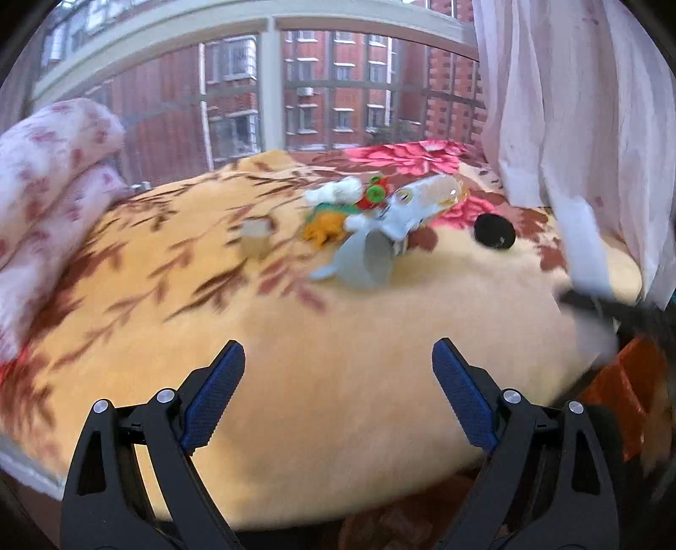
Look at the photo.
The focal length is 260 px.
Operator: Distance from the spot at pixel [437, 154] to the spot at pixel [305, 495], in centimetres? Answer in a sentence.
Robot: Taking depth into account, the spot at pixel [305, 495] and the spot at pixel [437, 154] are 80.8cm apart.
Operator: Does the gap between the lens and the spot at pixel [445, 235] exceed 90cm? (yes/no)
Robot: no
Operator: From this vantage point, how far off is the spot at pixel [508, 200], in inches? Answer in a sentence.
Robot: From where the picture was taken, the spot at pixel [508, 200] is about 19.2in away.
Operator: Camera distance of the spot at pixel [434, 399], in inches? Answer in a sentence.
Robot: The z-distance from the camera to the spot at pixel [434, 399] is 6.0in.
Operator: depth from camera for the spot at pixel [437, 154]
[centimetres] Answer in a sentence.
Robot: In this image, the depth of the spot at pixel [437, 154] is roughly 67.6cm.
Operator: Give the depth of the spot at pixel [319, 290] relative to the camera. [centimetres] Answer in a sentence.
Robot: From the lens, the spot at pixel [319, 290] is about 26.1cm away.
